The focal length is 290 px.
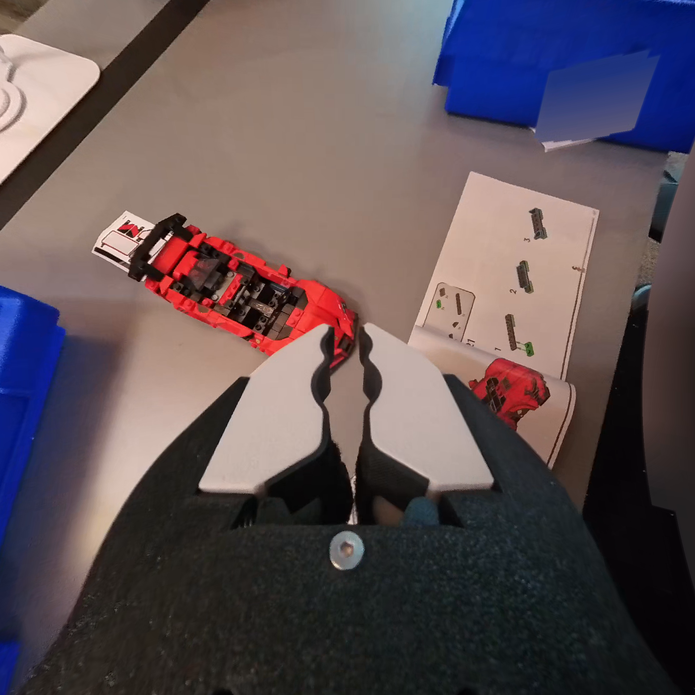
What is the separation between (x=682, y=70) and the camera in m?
0.23

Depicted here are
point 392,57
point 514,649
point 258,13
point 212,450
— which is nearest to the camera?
point 514,649

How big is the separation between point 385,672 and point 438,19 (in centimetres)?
55.4

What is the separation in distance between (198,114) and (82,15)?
0.797 ft

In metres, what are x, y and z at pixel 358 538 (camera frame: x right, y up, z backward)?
(0.002, -0.034, -0.052)

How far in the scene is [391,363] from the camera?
0.10m

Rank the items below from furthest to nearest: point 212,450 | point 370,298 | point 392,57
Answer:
1. point 392,57
2. point 370,298
3. point 212,450

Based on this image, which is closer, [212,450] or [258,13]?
[212,450]

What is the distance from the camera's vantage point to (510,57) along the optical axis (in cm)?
25.0

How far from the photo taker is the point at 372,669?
38mm

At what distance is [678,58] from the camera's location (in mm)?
223

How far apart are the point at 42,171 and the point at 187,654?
45.5 centimetres

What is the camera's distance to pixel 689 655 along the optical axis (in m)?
0.18

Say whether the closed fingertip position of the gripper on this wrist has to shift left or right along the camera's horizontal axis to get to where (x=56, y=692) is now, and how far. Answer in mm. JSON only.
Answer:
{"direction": "left", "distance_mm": 39}

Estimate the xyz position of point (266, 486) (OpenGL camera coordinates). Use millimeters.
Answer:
(-18, -31, -64)

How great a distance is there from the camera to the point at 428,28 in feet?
1.15

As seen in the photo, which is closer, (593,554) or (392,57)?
(593,554)

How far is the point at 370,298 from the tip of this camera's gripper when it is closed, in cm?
12.1

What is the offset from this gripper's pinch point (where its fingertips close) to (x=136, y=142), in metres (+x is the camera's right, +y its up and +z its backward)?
(-0.225, 0.211, -0.168)

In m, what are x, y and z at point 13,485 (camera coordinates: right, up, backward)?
(-0.234, -0.097, -0.204)

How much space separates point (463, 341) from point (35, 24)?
0.65 meters

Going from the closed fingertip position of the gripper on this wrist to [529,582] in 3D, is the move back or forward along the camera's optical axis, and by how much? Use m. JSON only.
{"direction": "back", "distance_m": 0.099}

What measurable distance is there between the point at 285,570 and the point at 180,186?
1.166 ft

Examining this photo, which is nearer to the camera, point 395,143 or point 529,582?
point 529,582

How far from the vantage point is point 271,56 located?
0.34 metres

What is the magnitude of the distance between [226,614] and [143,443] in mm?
236

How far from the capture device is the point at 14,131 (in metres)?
0.31
